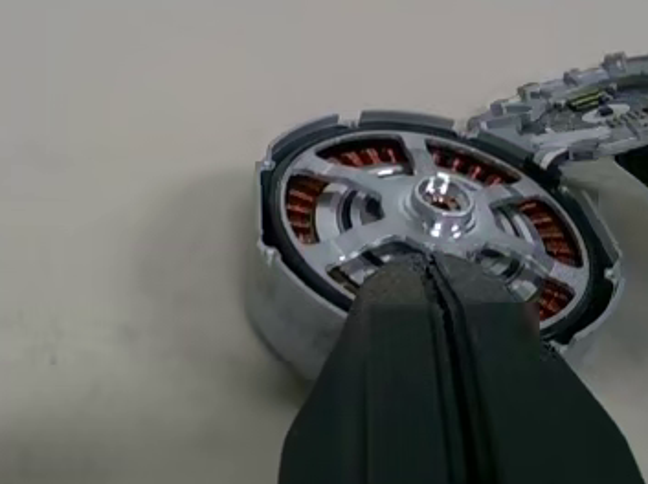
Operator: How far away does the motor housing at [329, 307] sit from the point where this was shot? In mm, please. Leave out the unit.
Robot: 144
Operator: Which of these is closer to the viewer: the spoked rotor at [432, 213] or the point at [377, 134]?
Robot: spoked rotor at [432, 213]
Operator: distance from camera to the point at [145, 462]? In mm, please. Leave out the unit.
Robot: 146
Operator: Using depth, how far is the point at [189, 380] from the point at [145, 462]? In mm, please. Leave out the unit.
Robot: 22
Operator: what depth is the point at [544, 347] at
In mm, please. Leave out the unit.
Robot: 72
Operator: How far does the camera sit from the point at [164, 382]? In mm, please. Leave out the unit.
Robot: 161
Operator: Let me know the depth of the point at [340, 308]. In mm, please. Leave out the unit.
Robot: 146
